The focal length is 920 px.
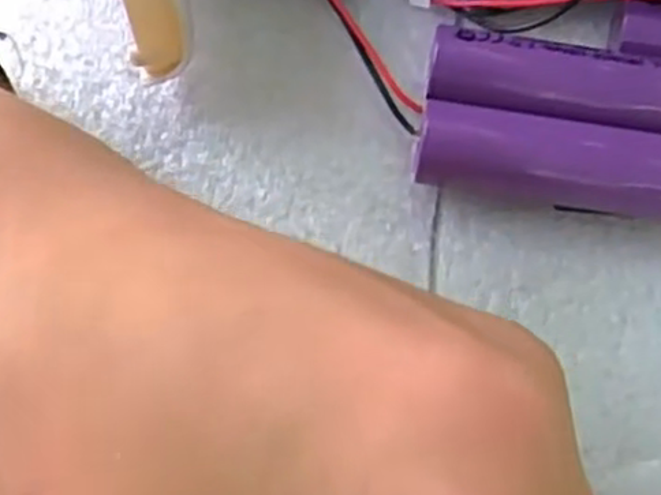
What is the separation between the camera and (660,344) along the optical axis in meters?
0.191

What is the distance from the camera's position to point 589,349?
0.629 feet

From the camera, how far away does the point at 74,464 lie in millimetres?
115

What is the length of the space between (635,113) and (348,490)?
121 millimetres

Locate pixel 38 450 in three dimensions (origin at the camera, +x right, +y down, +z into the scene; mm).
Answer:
(-36, 25, 117)

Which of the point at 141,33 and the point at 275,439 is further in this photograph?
the point at 141,33

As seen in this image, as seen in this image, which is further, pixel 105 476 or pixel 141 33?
pixel 141 33

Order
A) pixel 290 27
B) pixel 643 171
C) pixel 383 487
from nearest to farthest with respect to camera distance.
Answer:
1. pixel 383 487
2. pixel 643 171
3. pixel 290 27

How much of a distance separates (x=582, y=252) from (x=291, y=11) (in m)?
0.090

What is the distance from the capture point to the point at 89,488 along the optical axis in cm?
11.5

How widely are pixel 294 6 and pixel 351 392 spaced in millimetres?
138

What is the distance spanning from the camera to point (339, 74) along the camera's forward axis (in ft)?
0.697

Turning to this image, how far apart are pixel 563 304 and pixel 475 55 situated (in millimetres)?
56

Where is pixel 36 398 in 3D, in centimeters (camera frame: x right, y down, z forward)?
(-3.7, 1.9, 11.7)

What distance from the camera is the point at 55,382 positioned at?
0.117 m

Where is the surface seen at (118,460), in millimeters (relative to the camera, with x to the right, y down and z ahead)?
(-26, 26, 114)

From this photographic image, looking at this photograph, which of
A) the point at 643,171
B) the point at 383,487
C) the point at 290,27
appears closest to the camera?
the point at 383,487

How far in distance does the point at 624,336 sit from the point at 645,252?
0.021 meters

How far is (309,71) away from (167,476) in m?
0.124

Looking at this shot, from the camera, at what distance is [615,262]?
200 millimetres

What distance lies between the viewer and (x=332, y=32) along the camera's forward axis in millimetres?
219

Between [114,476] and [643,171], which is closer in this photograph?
[114,476]

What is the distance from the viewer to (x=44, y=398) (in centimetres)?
11.7
